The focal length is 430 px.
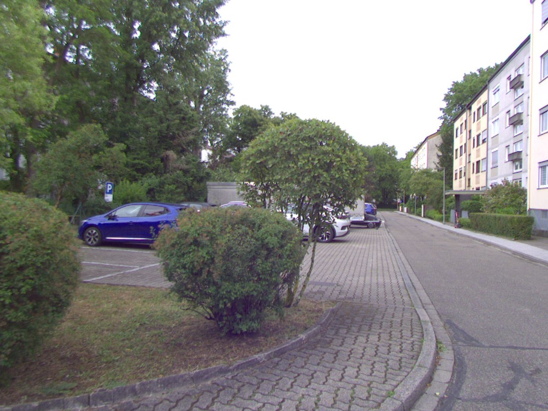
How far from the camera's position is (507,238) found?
1847 centimetres

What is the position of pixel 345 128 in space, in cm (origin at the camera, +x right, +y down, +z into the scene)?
(96, -100, 584)

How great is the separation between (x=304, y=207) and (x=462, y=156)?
2113 inches

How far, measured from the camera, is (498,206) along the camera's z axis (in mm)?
25388

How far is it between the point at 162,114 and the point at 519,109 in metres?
27.2

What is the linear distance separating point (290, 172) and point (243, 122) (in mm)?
50586

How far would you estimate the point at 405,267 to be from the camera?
10.2 m

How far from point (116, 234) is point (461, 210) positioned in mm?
26785

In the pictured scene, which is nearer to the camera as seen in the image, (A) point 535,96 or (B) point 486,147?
(A) point 535,96

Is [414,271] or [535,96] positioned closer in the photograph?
[414,271]

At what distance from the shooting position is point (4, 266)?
2.96 metres

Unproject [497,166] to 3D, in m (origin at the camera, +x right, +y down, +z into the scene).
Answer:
(20.04, -3.34, 38.52)

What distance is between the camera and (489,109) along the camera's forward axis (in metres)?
41.5

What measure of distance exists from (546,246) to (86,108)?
25.6 m

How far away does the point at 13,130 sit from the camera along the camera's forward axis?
21.0 metres

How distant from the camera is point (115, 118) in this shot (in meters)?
25.8

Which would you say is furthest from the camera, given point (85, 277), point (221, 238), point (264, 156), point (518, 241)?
point (518, 241)

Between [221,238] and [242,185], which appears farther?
[242,185]

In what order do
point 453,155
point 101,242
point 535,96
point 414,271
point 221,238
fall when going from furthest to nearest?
1. point 453,155
2. point 535,96
3. point 101,242
4. point 414,271
5. point 221,238

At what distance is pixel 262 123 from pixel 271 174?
4942cm

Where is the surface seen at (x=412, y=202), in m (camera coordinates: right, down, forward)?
(21.31, -0.48, 66.26)

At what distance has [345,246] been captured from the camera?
15501 mm

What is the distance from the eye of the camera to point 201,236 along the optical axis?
3918 mm
